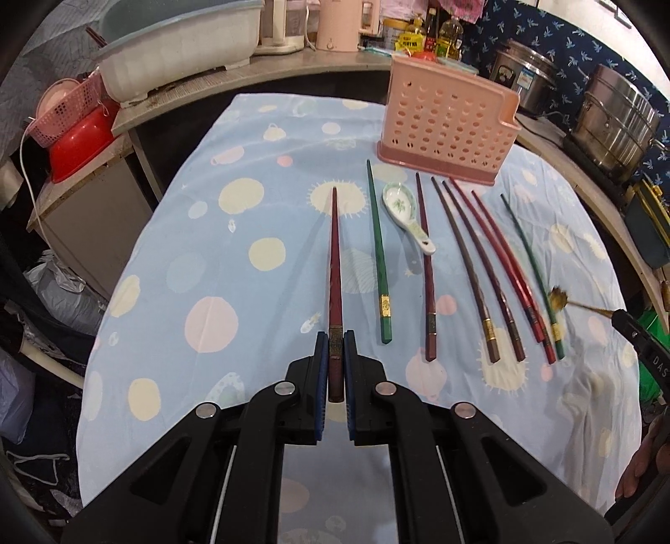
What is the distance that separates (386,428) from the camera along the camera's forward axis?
6.3 cm

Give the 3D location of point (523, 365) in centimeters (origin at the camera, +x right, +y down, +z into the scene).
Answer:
(17.6, 8.7, 18.3)

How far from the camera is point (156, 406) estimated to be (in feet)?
0.453

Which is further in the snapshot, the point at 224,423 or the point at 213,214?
the point at 213,214

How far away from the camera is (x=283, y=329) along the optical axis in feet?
0.626

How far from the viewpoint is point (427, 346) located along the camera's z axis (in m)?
0.189

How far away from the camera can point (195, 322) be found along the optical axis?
184 millimetres

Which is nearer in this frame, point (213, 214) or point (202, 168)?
point (213, 214)

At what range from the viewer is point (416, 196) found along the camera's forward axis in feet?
0.947

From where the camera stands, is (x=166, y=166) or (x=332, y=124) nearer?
(x=332, y=124)

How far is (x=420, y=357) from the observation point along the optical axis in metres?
0.185

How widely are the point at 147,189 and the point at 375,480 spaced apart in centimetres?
68.9

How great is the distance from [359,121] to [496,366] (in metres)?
0.395

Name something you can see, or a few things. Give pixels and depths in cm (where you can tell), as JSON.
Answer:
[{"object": "dark red chopstick", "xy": [334, 260]}, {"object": "blue spotted cloth", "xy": [210, 251], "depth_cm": 22.3}]

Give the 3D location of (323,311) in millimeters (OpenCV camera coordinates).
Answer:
(-10, 31, 202)

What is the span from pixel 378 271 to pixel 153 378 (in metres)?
0.210

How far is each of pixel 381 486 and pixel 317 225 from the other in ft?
0.763

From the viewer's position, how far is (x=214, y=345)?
0.578 ft
